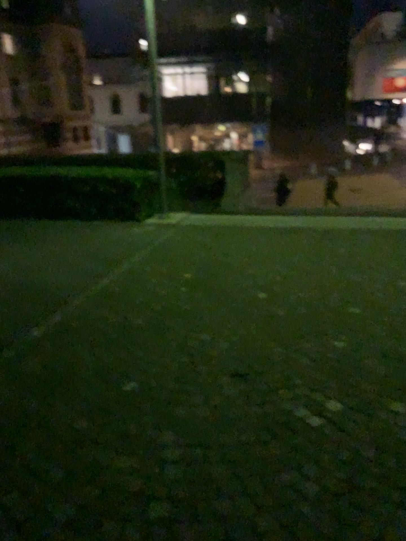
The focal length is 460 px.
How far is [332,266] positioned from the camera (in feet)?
15.1

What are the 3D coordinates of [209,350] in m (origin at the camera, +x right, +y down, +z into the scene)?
(0.05, 0.56, 2.98)

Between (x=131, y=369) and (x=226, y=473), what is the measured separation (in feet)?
3.35

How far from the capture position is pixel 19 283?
431 cm

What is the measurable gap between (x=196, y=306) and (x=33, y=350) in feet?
4.18

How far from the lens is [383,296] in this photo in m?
3.77

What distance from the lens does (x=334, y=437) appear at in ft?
7.03

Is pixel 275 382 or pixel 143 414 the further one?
pixel 275 382

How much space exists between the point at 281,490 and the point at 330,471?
0.83 ft

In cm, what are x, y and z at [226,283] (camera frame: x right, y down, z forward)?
(22, 17, 418)

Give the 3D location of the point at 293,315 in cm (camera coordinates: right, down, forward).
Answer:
(70, 38, 348)

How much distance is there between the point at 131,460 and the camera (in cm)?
199

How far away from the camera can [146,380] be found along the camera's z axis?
265cm

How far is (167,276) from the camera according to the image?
14.3ft

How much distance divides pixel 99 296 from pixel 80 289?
259 mm

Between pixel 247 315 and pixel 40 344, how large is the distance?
1.51 meters

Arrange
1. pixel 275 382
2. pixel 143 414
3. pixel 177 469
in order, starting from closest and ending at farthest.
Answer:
1. pixel 177 469
2. pixel 143 414
3. pixel 275 382

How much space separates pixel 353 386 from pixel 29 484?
169cm

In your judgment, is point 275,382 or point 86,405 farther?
point 275,382

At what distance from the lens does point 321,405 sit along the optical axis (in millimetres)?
2375

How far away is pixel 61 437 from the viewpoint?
7.19 feet

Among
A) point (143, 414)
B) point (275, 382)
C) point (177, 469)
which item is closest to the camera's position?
point (177, 469)
